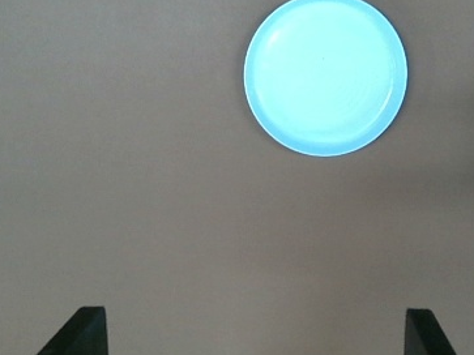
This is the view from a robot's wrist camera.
From the lens, the light blue plate @ (325, 78) is about 591 millimeters away.
From the image, the width of the light blue plate @ (325, 78) is estimated at 185 millimeters.
